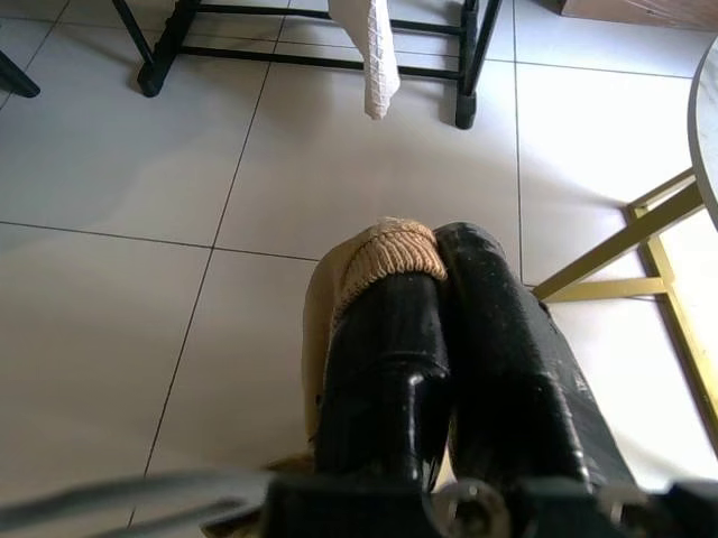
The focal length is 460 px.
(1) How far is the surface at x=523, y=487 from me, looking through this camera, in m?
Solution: 0.063 m.
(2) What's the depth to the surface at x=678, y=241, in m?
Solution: 0.820 m.
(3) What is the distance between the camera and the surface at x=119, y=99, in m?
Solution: 0.953 m.
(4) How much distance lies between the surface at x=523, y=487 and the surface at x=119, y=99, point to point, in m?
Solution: 1.106 m.
